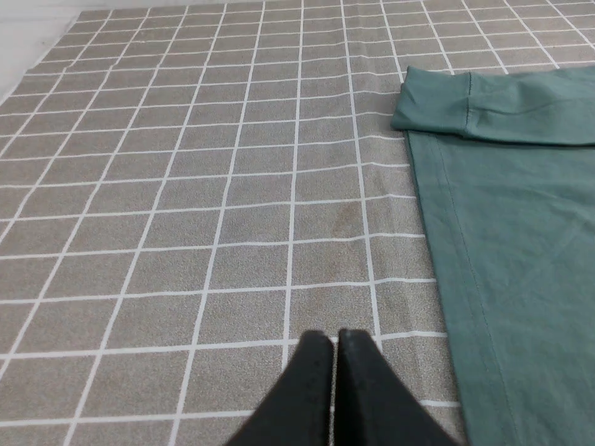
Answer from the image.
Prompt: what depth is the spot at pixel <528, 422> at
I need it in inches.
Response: Somewhere near 9.7 inches.

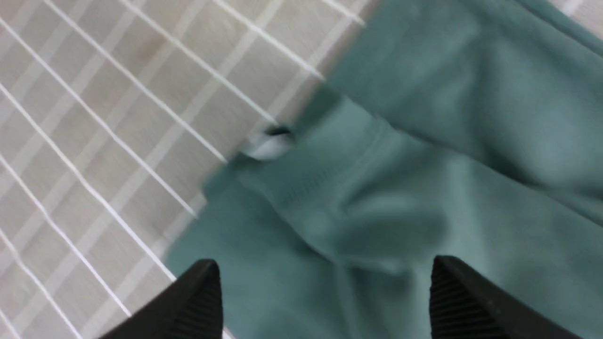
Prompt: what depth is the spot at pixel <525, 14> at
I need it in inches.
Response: Somewhere near 8.9 inches.

